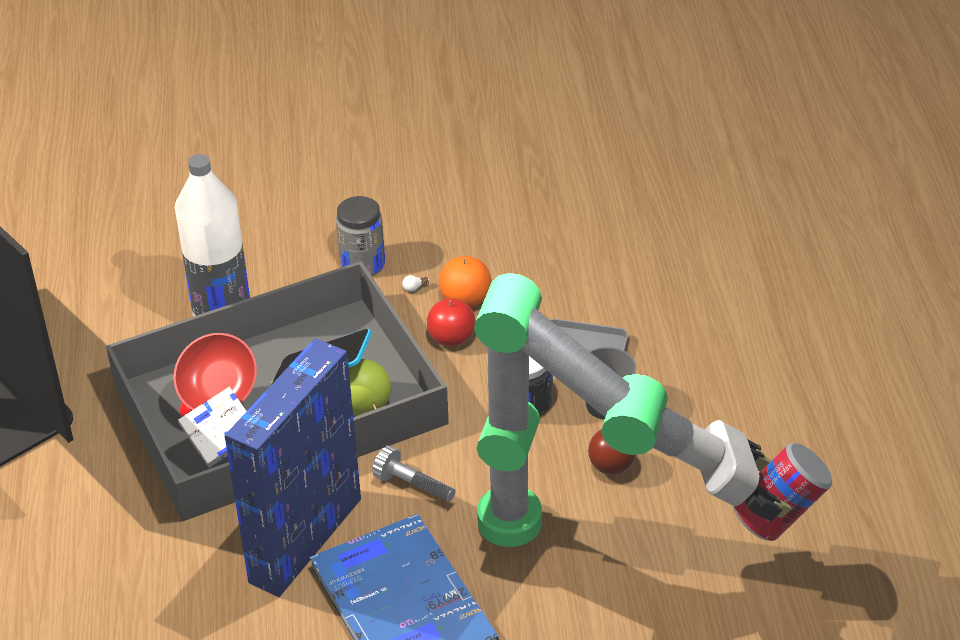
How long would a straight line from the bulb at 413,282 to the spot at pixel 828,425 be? 2.2 ft
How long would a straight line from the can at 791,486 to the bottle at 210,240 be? 3.0 ft
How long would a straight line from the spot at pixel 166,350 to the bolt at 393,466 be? 1.4 ft
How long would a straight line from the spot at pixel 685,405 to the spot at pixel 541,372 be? 0.7 ft
